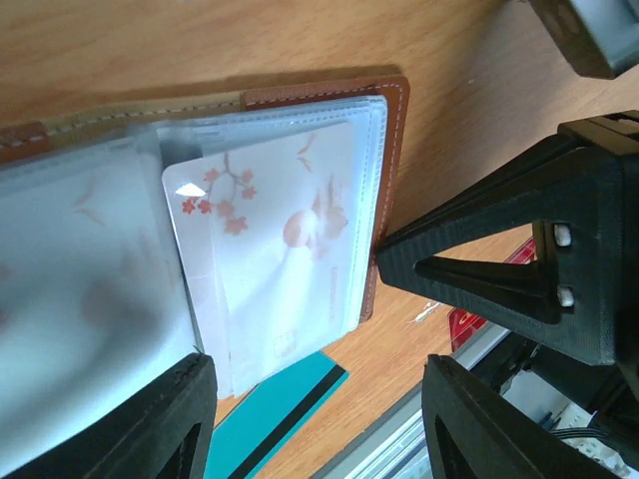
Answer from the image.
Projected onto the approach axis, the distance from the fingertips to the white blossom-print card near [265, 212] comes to 27 millimetres.
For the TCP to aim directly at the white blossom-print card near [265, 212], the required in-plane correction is 15 millimetres left and 32 millimetres up.
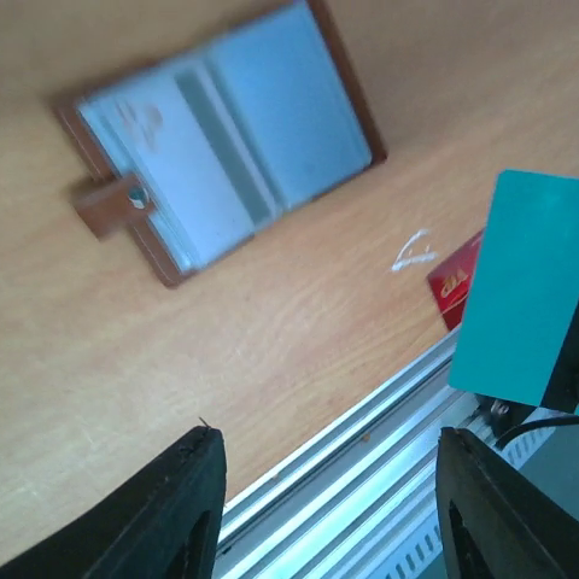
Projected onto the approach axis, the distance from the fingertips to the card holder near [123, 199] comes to 149 millimetres.
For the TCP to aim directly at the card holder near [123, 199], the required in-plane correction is 101 millimetres left and 11 millimetres up.
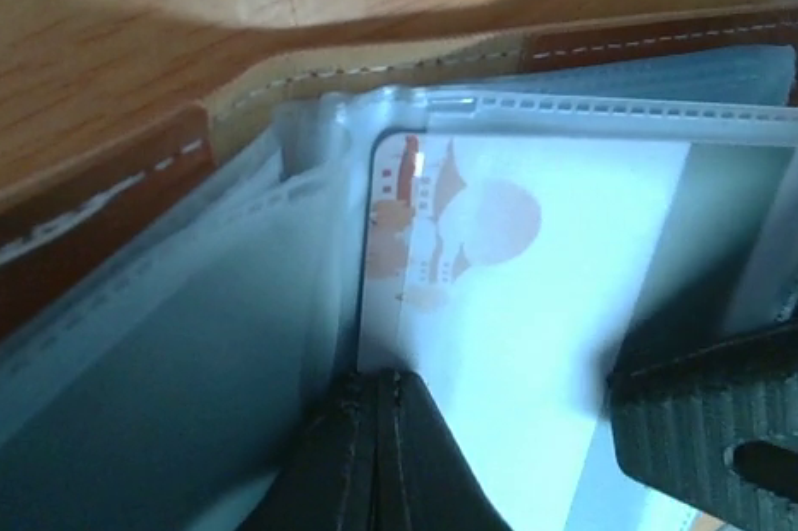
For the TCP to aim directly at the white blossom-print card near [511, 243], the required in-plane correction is 17 millimetres right and 27 millimetres up.
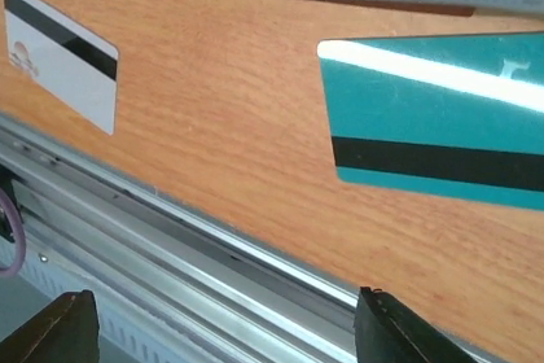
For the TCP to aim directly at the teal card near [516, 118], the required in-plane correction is 81 millimetres right and 15 millimetres up.
